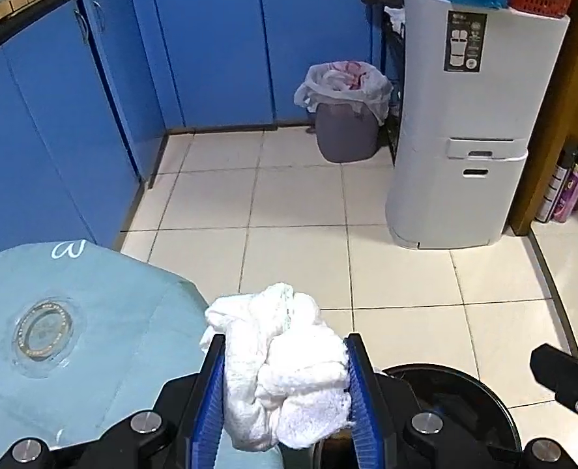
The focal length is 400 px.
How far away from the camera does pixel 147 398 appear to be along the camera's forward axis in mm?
262

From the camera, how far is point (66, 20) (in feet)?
2.724

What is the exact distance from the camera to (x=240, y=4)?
120.8cm

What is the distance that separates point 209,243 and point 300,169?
0.431 m

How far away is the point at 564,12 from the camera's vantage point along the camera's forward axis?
58.2 cm

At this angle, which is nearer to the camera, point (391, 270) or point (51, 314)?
point (51, 314)

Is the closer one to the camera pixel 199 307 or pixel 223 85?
pixel 199 307

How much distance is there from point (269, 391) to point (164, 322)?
0.224m

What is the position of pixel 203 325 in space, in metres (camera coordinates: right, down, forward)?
(-0.067, 0.071, 0.306)

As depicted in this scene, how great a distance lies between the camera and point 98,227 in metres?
1.065

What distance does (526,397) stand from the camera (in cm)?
77.8

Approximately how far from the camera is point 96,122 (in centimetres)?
103.6

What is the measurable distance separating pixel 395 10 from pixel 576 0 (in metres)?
0.521

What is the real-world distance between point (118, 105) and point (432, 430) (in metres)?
1.301

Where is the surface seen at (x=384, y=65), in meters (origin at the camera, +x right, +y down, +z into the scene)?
(0.347, -0.619, 1.352)

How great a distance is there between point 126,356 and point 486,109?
33.21 inches

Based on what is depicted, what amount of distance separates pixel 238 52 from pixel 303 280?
2.808 feet

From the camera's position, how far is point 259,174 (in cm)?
140.4

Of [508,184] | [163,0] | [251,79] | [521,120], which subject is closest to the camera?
[521,120]

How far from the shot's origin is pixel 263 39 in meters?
1.309

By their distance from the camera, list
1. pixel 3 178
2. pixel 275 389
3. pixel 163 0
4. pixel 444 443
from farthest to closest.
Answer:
pixel 163 0, pixel 3 178, pixel 275 389, pixel 444 443

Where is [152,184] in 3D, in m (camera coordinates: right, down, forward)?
(-0.500, -0.189, 1.419)

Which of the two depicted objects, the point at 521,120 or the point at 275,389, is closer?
the point at 275,389
